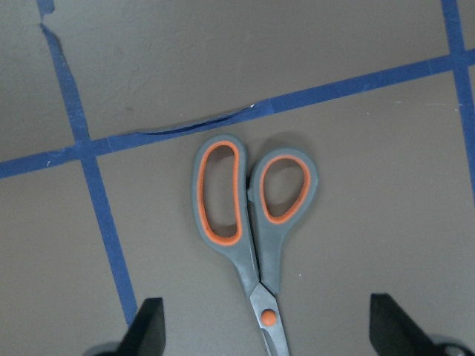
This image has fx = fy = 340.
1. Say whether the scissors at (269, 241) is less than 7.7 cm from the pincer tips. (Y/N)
Y.
